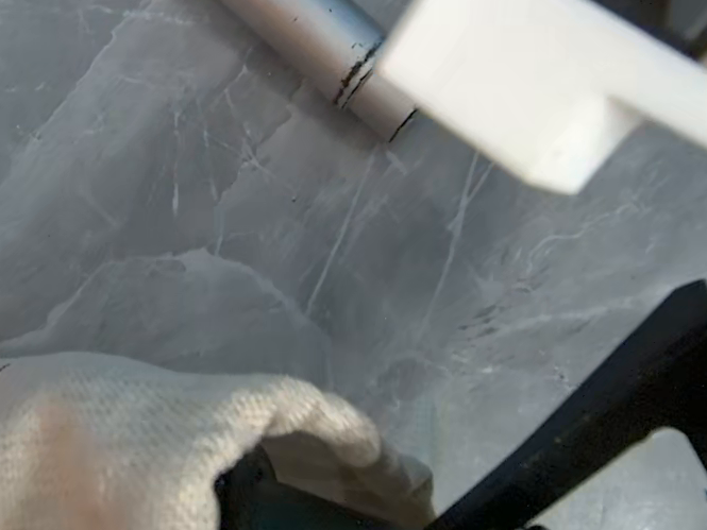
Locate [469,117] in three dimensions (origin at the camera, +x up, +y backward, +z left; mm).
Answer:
(18, -99, -13)

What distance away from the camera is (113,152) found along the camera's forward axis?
0.276m

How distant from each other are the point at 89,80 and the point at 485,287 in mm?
172

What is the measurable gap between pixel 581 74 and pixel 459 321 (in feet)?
0.637

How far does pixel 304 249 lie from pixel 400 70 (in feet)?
0.604

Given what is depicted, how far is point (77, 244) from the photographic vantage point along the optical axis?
0.268 meters

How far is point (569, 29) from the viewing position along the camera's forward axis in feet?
0.300

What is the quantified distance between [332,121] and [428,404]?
0.346 feet

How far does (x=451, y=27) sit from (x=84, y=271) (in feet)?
0.688

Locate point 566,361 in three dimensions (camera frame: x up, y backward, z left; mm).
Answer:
(-30, -286, -68)

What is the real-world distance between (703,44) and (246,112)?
0.709 ft

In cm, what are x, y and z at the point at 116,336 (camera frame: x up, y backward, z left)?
(-2.6, -26.4, 9.1)

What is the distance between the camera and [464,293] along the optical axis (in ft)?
0.936

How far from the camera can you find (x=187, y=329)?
0.268 meters

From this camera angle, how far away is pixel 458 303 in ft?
0.933

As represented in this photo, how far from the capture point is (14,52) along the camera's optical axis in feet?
0.913

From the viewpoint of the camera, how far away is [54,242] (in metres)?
0.266

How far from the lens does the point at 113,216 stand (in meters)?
0.272
